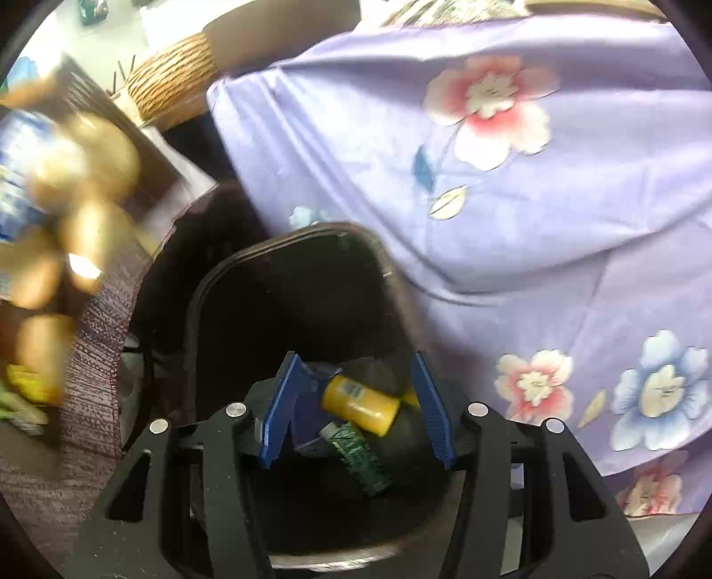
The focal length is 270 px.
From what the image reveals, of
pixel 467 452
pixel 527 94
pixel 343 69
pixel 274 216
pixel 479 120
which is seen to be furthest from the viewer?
pixel 274 216

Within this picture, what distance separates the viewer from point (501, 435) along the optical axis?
5.9 centimetres

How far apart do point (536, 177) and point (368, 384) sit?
0.407 meters

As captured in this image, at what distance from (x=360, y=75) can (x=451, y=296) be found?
32.3 centimetres

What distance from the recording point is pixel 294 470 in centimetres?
32.4

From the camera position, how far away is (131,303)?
5.40 inches

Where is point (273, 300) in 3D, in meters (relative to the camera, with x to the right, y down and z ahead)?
(-0.107, 0.017, 0.339)

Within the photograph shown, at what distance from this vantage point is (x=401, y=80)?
25.4 cm

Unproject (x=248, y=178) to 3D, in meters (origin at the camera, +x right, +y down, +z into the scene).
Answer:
(-0.190, -0.190, 0.424)

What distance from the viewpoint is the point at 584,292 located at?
0.220 m

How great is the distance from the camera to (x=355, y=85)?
0.917 feet

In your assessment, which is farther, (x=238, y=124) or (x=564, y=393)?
(x=238, y=124)

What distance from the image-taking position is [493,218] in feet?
0.818

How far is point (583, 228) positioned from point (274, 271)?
32.3 cm

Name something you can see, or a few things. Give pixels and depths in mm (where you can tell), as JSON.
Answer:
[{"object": "yellow can", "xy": [360, 403], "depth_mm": 390}, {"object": "bin", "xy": [285, 263], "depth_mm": 303}, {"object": "wrapper", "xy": [58, 214]}, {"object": "green carton", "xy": [356, 457]}]

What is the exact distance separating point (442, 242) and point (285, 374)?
10.19 inches

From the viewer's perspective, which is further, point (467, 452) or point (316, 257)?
point (316, 257)

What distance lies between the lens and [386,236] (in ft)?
1.217
